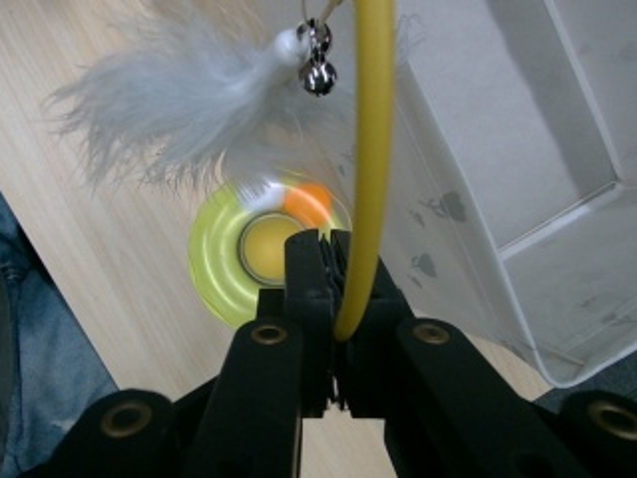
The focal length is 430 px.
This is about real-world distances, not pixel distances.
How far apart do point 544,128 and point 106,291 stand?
1.500ft

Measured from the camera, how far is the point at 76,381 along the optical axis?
0.40m

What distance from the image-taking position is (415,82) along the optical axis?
0.732 feet

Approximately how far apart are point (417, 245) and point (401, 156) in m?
0.08

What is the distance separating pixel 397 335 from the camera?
74 mm

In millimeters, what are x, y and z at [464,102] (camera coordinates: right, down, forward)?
(143, -134, 437)

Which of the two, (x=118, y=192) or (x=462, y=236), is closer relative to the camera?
(x=462, y=236)

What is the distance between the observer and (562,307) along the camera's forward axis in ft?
1.06

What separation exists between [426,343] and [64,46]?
1.404 feet

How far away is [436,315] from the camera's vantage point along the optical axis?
1.168 ft

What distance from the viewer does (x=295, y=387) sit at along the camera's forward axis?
2.42 inches

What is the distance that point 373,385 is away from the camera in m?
0.08

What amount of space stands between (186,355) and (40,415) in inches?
5.88

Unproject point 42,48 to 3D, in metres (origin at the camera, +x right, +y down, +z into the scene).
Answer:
(-0.245, -0.169, 0.364)

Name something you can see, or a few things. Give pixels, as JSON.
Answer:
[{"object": "feather tuft", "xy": [172, 98]}, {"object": "yellow-green disc", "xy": [227, 255]}, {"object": "yellow rod", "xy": [371, 150]}]

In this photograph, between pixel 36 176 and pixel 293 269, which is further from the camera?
pixel 36 176

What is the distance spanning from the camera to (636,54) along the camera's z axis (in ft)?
1.34
